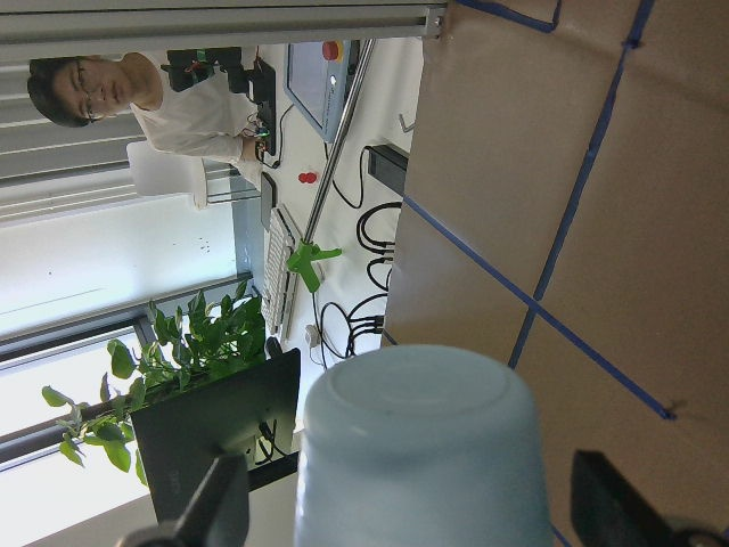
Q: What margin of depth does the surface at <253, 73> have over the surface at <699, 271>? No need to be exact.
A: 75cm.
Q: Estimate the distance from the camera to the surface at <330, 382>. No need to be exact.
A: 13cm.
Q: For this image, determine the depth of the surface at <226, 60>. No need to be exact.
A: 111cm.
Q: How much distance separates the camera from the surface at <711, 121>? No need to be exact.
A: 36cm.
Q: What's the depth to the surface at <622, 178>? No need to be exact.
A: 42cm.
